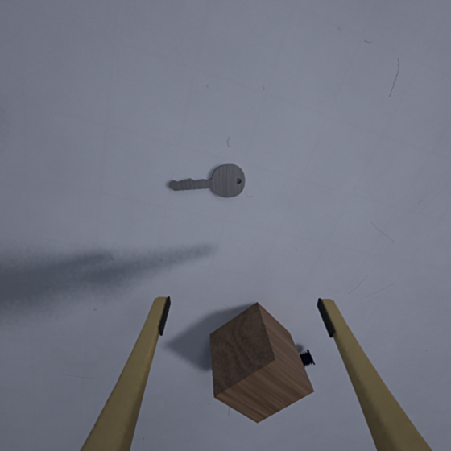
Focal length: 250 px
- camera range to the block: 0.184m
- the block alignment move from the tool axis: Right: 0.014m, down: 0.079m
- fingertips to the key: 0.081m
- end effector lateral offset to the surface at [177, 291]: Left: 0.052m
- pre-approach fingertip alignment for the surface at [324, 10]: Right: 0.045m, up: 0.138m
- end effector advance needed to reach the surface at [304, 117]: 0.079m
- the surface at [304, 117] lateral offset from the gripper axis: Right: 0.041m
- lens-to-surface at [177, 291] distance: 0.213m
